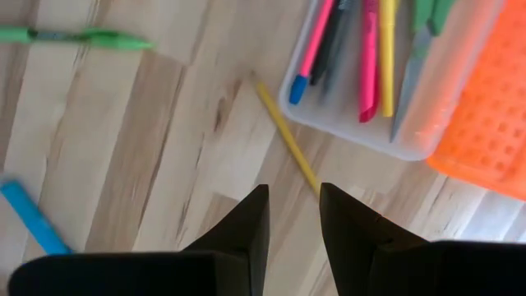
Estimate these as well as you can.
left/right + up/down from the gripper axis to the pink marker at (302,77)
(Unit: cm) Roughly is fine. 2 centimeters to the right; 3 centimeters up.
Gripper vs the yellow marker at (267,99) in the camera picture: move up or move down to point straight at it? Up.
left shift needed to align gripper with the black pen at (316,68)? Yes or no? No.
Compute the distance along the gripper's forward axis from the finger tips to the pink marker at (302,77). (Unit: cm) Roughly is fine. 14 centimeters.
